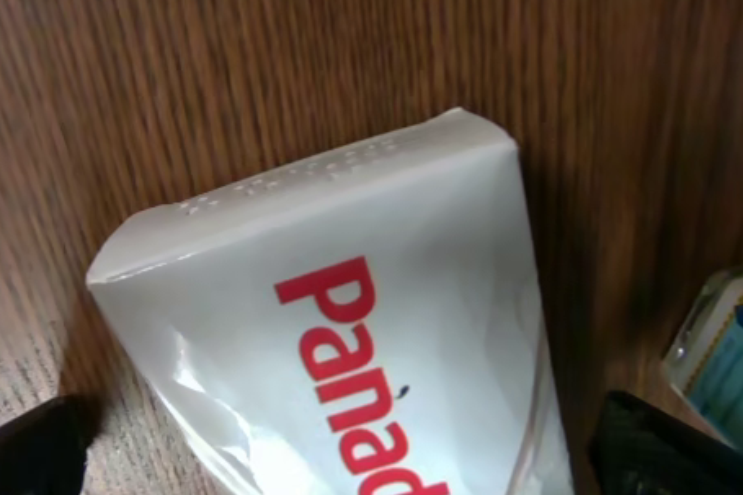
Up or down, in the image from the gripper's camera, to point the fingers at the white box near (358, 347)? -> up
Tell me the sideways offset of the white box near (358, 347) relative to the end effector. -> 3 millimeters to the right
